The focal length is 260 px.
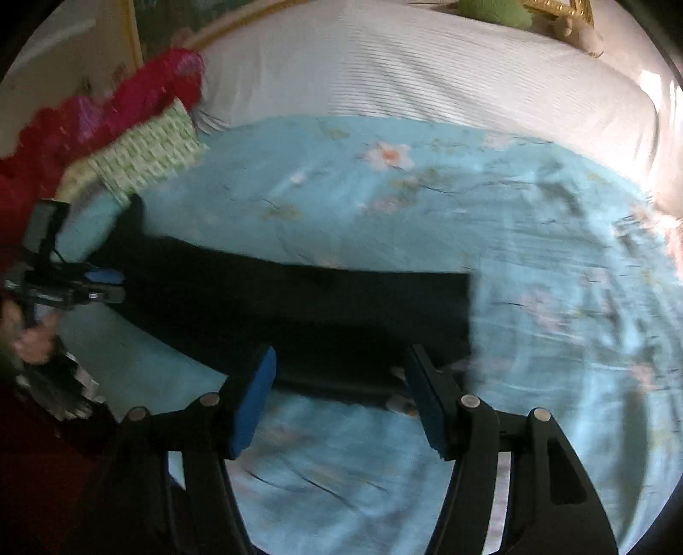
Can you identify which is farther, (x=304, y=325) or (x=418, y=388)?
(x=304, y=325)

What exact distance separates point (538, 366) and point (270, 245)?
0.31 m

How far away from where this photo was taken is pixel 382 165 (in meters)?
0.42

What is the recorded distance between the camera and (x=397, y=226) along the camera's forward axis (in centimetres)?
30.7

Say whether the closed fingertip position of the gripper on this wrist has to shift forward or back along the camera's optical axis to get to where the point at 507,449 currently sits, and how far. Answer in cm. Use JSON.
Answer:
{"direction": "back", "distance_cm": 7.1}

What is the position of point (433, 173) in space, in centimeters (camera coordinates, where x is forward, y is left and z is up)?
(37.9, -15.4, 17.5)

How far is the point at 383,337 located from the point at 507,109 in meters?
0.54

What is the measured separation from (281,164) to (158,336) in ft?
1.27

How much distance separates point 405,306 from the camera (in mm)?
206

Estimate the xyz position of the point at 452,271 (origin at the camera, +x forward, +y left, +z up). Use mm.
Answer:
(230, -107, 10)

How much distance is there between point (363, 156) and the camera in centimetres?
44.3

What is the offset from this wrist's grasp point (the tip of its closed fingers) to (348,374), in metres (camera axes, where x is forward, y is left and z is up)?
(0.044, -0.006, -0.027)

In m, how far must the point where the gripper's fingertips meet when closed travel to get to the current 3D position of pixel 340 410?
0.06

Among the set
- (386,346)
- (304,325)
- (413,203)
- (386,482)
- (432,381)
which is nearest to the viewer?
(432,381)

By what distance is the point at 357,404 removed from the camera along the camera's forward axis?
15.9 cm

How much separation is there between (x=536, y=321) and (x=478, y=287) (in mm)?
62

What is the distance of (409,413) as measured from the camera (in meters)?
0.15

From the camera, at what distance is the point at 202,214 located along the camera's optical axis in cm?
41.7

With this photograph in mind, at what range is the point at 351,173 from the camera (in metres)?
0.42

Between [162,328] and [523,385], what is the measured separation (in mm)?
330

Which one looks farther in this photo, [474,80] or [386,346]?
[474,80]

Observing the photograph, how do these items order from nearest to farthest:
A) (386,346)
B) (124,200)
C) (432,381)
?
1. (432,381)
2. (386,346)
3. (124,200)

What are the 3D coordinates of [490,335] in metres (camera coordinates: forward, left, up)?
(0.174, -0.116, -0.041)

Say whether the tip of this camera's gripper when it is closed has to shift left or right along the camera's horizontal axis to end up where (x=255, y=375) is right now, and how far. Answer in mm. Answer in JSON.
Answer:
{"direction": "left", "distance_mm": 31}

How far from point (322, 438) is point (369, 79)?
630 millimetres

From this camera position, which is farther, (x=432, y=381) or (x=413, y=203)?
(x=413, y=203)

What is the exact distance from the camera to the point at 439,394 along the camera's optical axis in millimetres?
77
